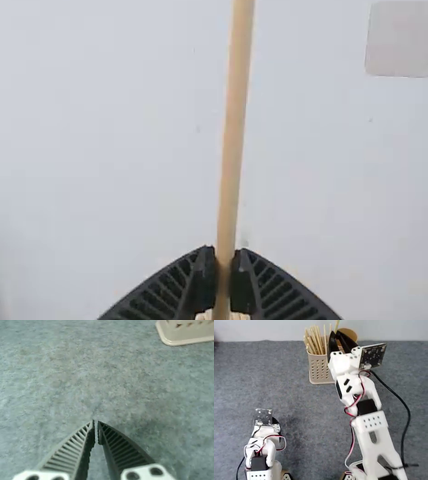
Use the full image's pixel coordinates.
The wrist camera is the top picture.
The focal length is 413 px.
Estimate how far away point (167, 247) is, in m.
0.44
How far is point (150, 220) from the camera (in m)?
0.44
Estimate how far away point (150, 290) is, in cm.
10.2
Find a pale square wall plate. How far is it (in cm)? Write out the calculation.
Location: (404, 39)
Edge pixels: (402, 76), (407, 1)
Size in the image = sqrt((407 - 402)^2 + (76 - 1)^2) = 75 px
True size: about 5.7 cm
Depth = focal length * true size / size in the image = 413 * 5.7 / 75 = 31.4 cm
